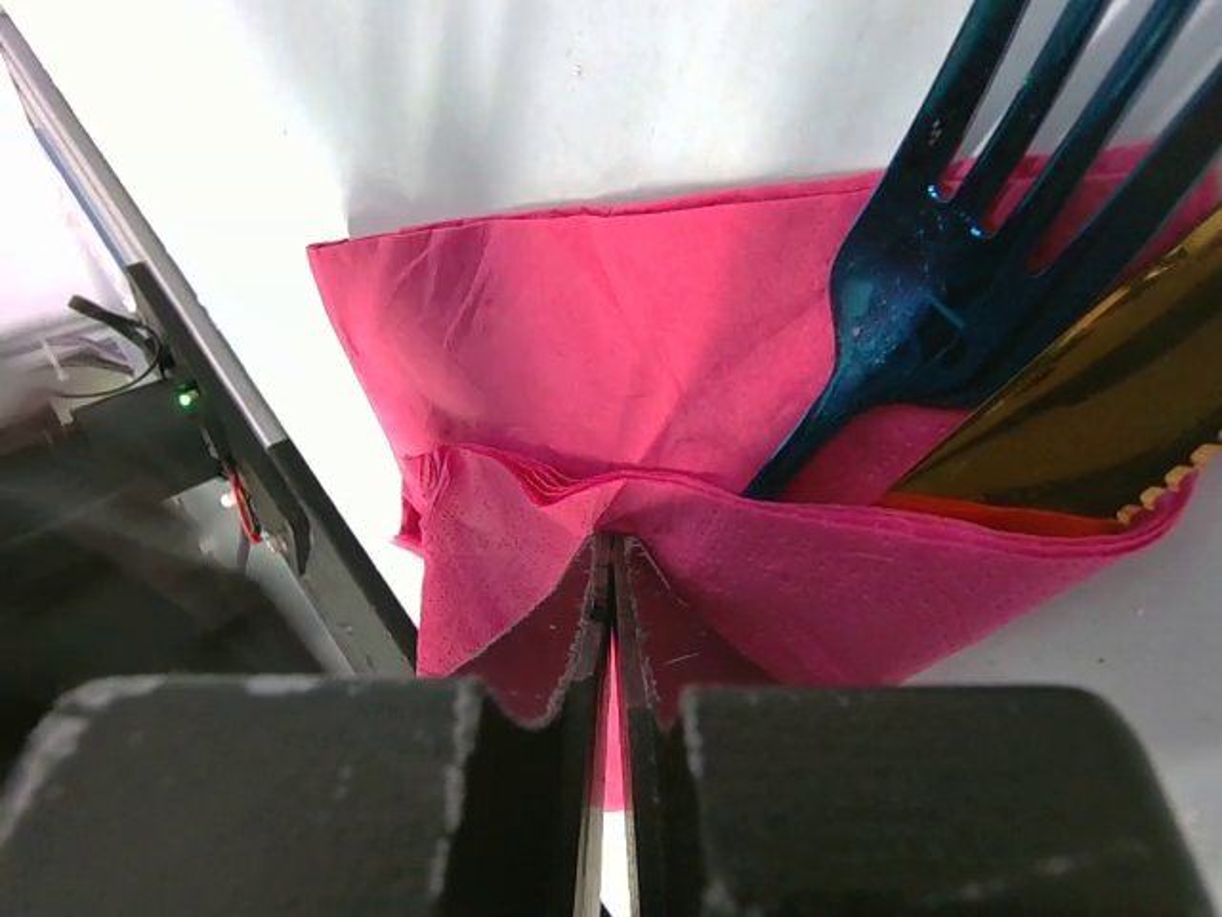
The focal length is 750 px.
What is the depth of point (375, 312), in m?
0.181
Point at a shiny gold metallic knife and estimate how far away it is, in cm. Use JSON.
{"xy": [1114, 415], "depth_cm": 6.9}
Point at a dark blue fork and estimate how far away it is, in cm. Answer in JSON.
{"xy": [944, 310], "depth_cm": 7.6}
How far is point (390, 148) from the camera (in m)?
0.160
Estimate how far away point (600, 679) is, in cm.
8.4
